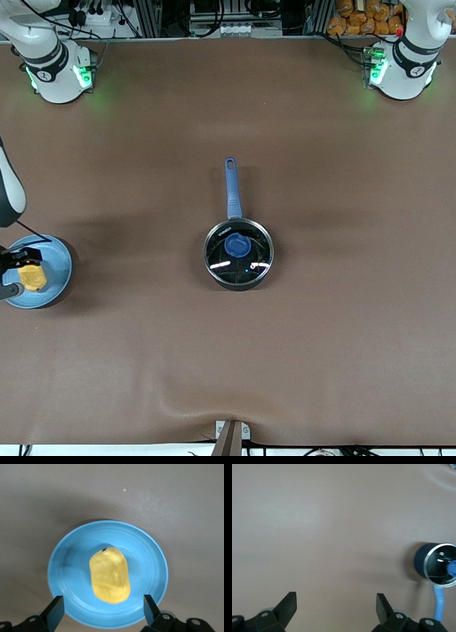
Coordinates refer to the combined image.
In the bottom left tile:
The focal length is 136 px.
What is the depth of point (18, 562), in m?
0.236
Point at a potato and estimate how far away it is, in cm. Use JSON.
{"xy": [109, 574], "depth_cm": 19.2}
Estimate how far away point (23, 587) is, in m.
0.249
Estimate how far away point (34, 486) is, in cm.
20.4
